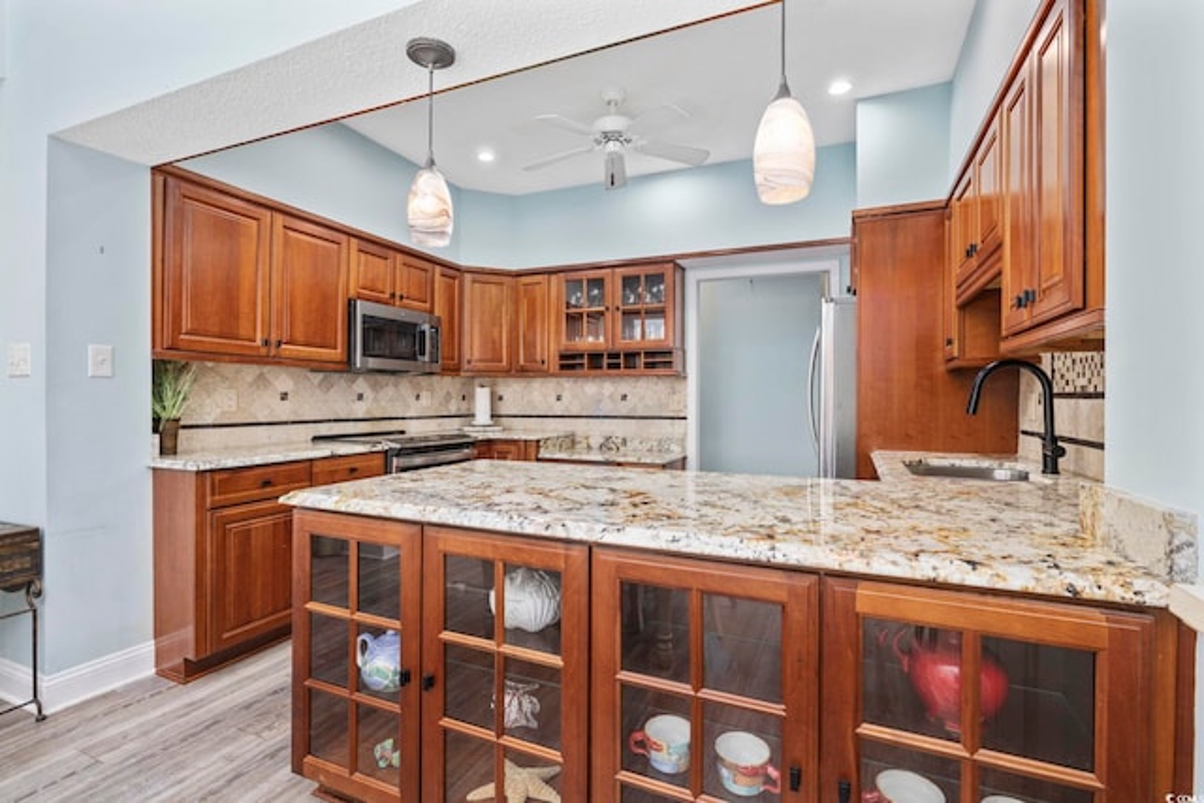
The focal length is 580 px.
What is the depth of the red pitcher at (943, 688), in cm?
95.1
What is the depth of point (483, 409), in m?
4.902
